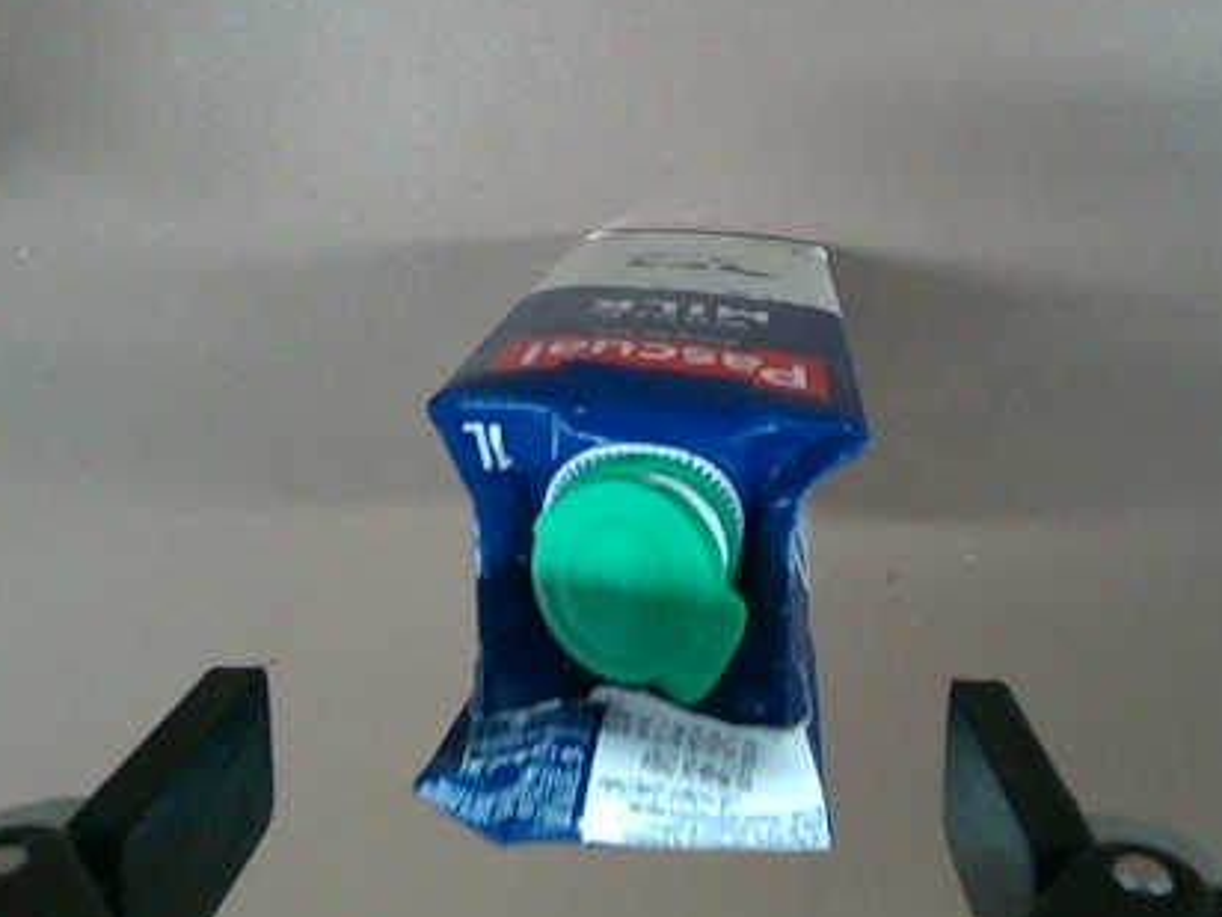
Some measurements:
(1) The green cap at <645, 523>: how wide? No need to be exact.
Solution: 32 mm.
(2) If I'm looking through this camera, how far away is the green cap at <645, 523>? No need to be exact.
Solution: 168 mm.
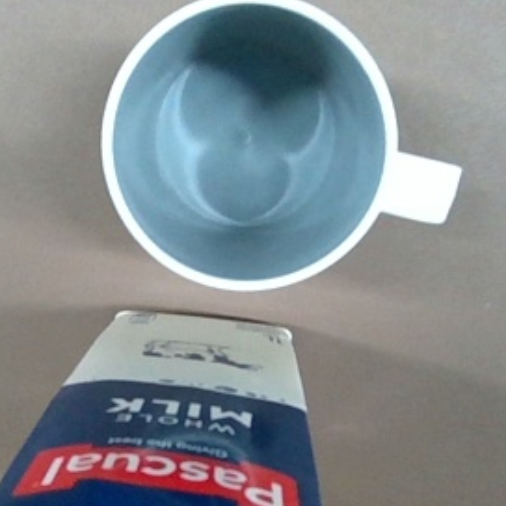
(3) The cup at <252, 157>: how wide? No need to be exact.
Solution: 80 mm.
(4) If I'm looking through this camera, how far away is the cup at <252, 157>? No need to be exact.
Solution: 289 mm.
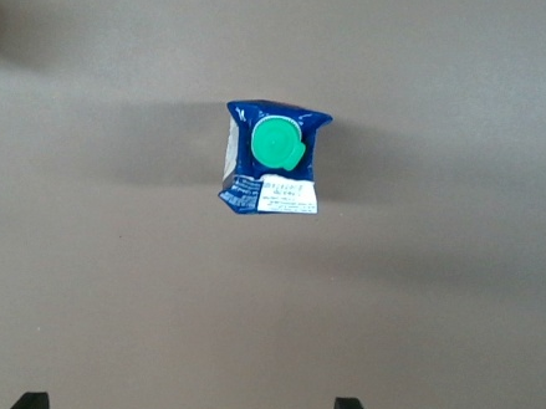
(5) If I'm looking through this camera, how far away is the green cap at <277, 148>? No need to be exact.
Solution: 304 mm.
